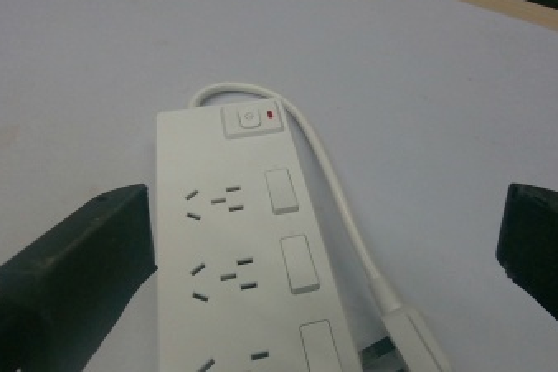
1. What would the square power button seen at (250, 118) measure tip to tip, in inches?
1.4 inches
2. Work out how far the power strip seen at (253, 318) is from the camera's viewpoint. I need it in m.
0.165 metres
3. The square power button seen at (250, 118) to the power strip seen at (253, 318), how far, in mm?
123 millimetres
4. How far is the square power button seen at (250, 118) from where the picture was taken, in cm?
23.3 centimetres
